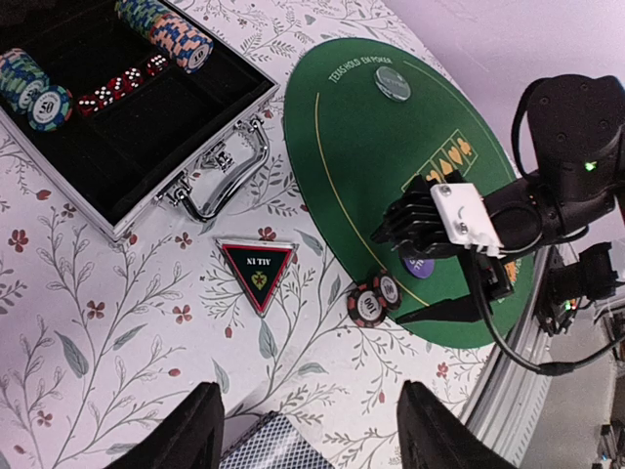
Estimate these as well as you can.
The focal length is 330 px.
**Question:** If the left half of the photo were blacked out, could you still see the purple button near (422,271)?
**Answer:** Yes.

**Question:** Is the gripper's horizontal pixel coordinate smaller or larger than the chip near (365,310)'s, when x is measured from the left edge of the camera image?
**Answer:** Smaller.

